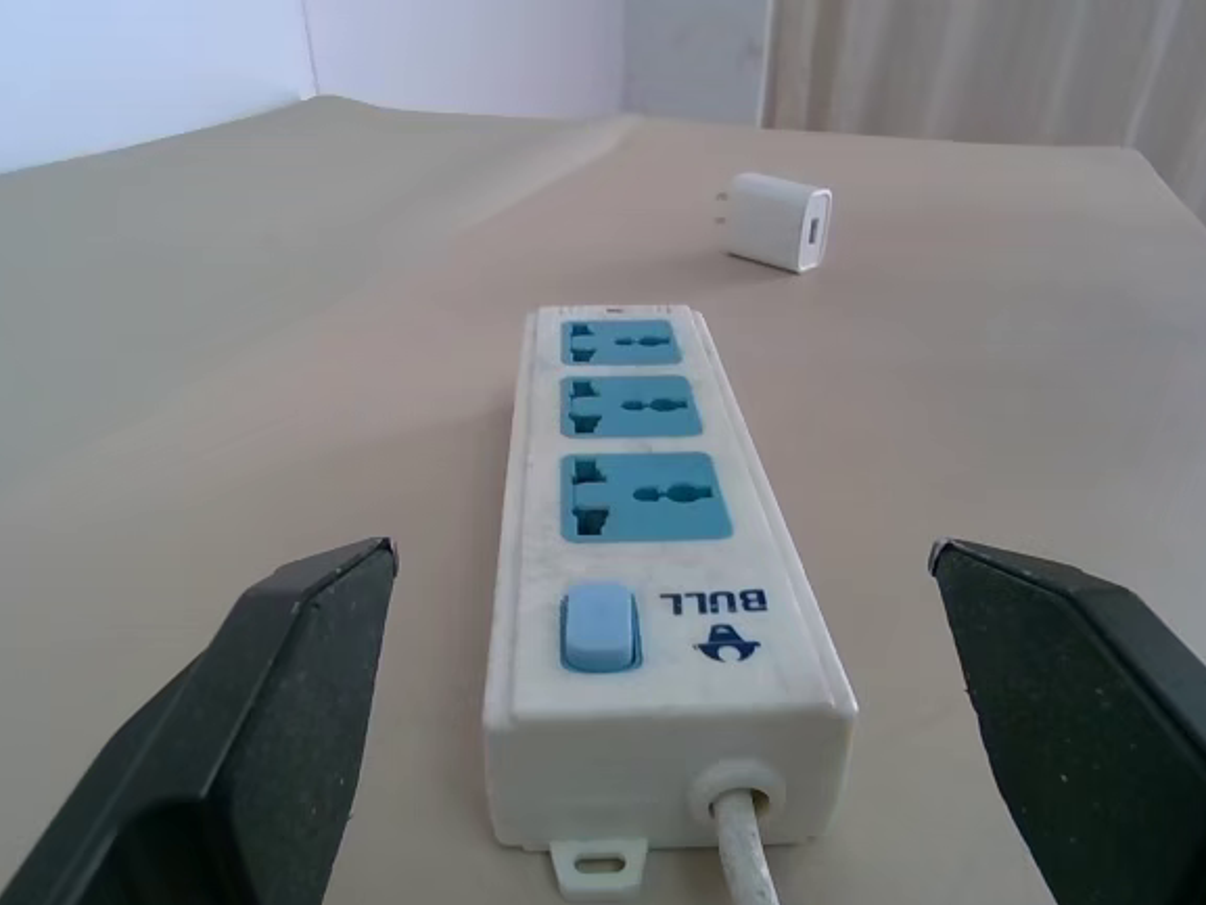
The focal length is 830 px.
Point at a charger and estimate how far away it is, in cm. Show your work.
Location: (778, 222)
Opposite edges: (724, 211), (826, 234)
Span in pixels = sqrt((826 - 724)^2 + (234 - 211)^2) = 105 px
Physical span: about 5.0 cm
Distance = focal length * physical span / span in pixels = 830 * 5.0 / 105 = 39.5 cm
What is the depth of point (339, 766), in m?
0.081
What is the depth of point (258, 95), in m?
0.796
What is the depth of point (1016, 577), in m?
0.084
